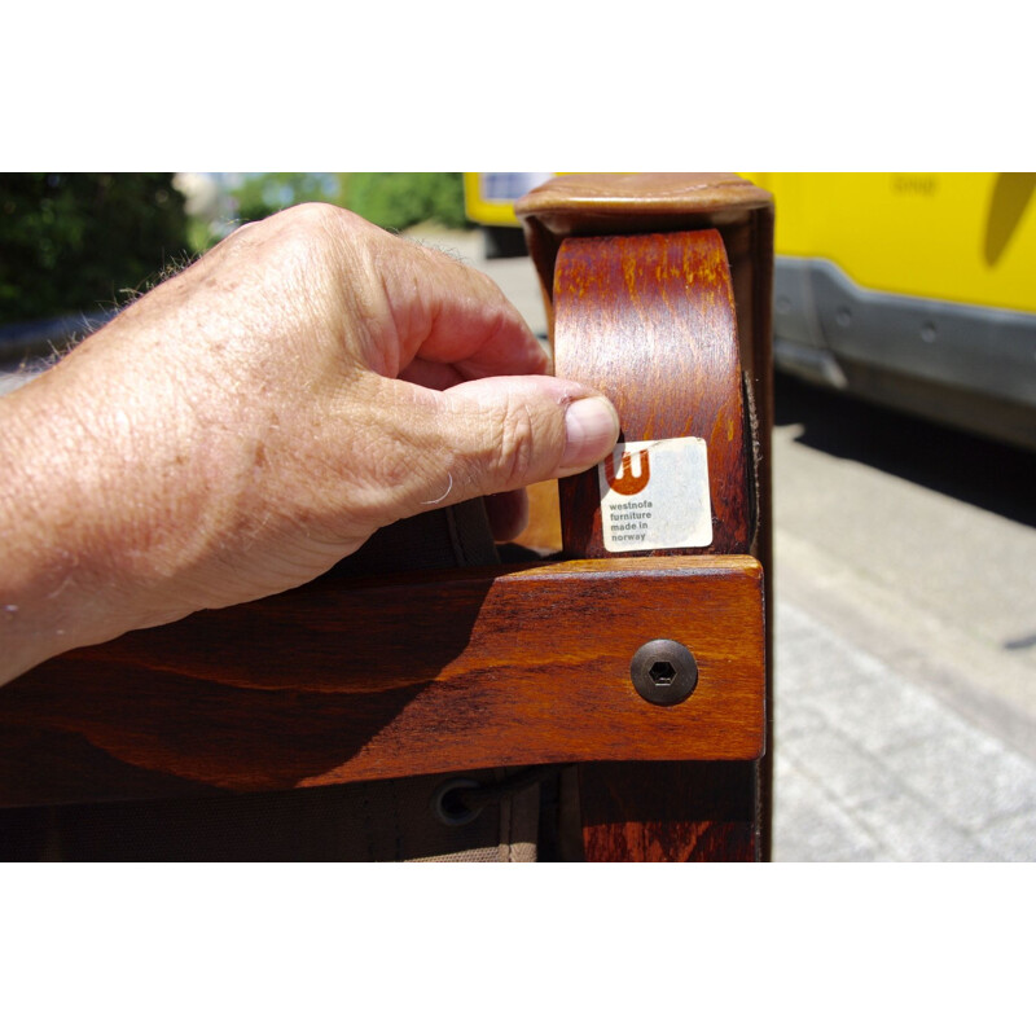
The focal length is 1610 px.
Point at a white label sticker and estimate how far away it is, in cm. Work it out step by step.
Location: (655, 496)
Endpoints: (605, 541), (706, 450)
Span in pixels = √((706 - 605)² + (541 - 450)²) = 136 px
Real span ≈ 3.8 cm
Depth = focal length × real span / span in pixels = 1610 × 3.8 / 136 = 45.0 cm
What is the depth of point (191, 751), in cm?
44.5
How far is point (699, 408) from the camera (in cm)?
44.3
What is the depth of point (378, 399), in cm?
41.7
